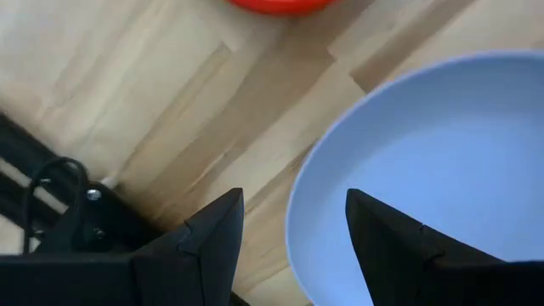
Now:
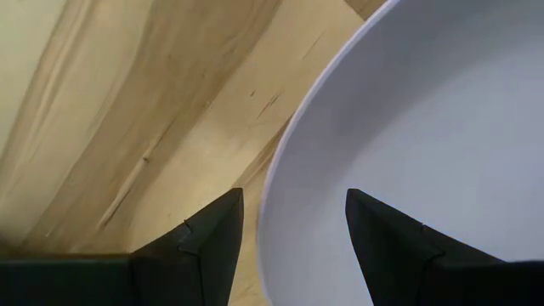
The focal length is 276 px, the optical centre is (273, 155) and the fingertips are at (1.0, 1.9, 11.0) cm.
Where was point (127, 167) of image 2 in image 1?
[212, 158]
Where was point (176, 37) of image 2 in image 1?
[257, 90]
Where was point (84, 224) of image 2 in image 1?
[177, 190]
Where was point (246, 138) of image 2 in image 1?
[285, 151]
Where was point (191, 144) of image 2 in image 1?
[252, 149]
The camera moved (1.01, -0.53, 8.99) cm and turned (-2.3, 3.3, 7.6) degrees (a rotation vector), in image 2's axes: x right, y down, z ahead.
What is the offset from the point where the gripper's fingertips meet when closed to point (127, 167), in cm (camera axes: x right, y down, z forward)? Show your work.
Same point in image 1: (212, 158)
Lens distortion: small
Without the rotation = (212, 158) rotated by (2.3, -3.3, -7.6) degrees = (195, 156)
Shift in x = 195 - 127 = 68 px
Pixels from centre = 195 - 273 = -78 px
Depth = (focal length * move right - pixels from centre * move ahead) / shift = (276 * 1.01 - (-78) * 8.99) / 68 = (278.76 - (-701.22)) / 68 = 979.98 / 68 = 14.4 cm
Right of the camera = (x - centre x) * depth / focal length = (127 - 273) * 14.4 / 276 = -7.6 cm
Down from the camera = (y - centre y) * depth / focal length = (167 - 155) * 14.4 / 276 = 0.6 cm
From the fingertips = (right, down, depth) - fingertips = (-7.6, 0.6, 14.4) - (1.0, 1.9, 11.0) = (-8.6, -1.3, 3.4) cm
Would the fingertips close on that exact spot? no
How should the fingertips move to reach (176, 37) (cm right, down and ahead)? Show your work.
Same point in image 1: (257, 90)
Lens distortion: small
Without the rotation = (257, 90) rotated by (2.3, -3.3, -7.6) degrees = (231, 82)
Shift in x = 231 - 176 = 55 px
Pixels from centre = 231 - 273 = -42 px
Depth = (focal length * move right - pixels from centre * move ahead) / shift = (276 * 1.01 - (-42) * 8.99) / 55 = (278.76 - (-377.58)) / 55 = 656.34 / 55 = 11.9 cm
Right of the camera = (x - centre x) * depth / focal length = (176 - 273) * 11.9 / 276 = -4.2 cm
Down from the camera = (y - centre y) * depth / focal length = (37 - 155) * 11.9 / 276 = -5.1 cm
From the fingertips = (right, down, depth) - fingertips = (-4.2, -5.1, 11.9) - (1.0, 1.9, 11.0) = (-5.2, -7.0, 0.9) cm
Would the fingertips close on that exact spot? no
